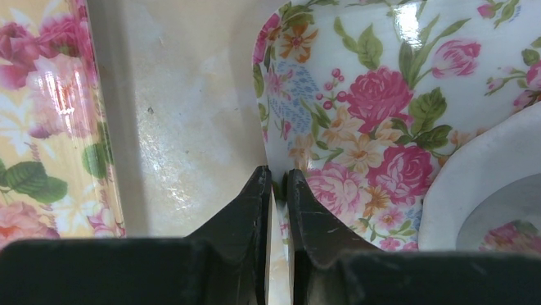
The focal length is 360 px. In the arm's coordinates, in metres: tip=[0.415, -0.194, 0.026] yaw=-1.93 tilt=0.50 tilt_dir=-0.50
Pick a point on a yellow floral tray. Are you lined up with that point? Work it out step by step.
Yellow floral tray: at (20, 182)
Spot straight below the gripper: (277, 176)
Gap right in the picture ~ -0.105 m
Gap up in the picture ~ 0.001 m
Picture right, in the arm's axes = (cos(yaw), sin(yaw)) = (cos(-1.93), sin(-1.93)) = (-0.352, -0.936)
Picture up, in the arm's axes = (-sin(yaw), cos(yaw)) = (0.936, -0.352)
Move = gap right * picture right + gap up * picture up = -0.105 * (-0.352, -0.936) + 0.001 * (0.936, -0.352) = (0.038, 0.098) m
New position = tip + move = (0.415, -0.194) + (0.038, 0.098) = (0.453, -0.096) m
Distance to move = sqrt(0.038**2 + 0.098**2) = 0.105 m
Lined up (within 0.02 m)? 0.105 >= 0.02, so no
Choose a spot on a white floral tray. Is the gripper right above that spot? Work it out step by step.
White floral tray: at (400, 61)
Spot straight below the gripper: (277, 176)
Gap right in the picture ~ 0.048 m
Gap up in the picture ~ 0.048 m
Picture right, in the arm's axes = (cos(yaw), sin(yaw)) = (cos(-1.93), sin(-1.93)) = (-0.352, -0.936)
Picture up, in the arm's axes = (-sin(yaw), cos(yaw)) = (0.936, -0.352)
Move = gap right * picture right + gap up * picture up = 0.048 * (-0.352, -0.936) + 0.048 * (0.936, -0.352) = (0.028, -0.062) m
New position = tip + move = (0.415, -0.194) + (0.028, -0.062) = (0.443, -0.256) m
Distance to move = sqrt(0.028**2 + (-0.062)**2) = 0.068 m
Lined up (within 0.02 m)? 0.068 >= 0.02, so no
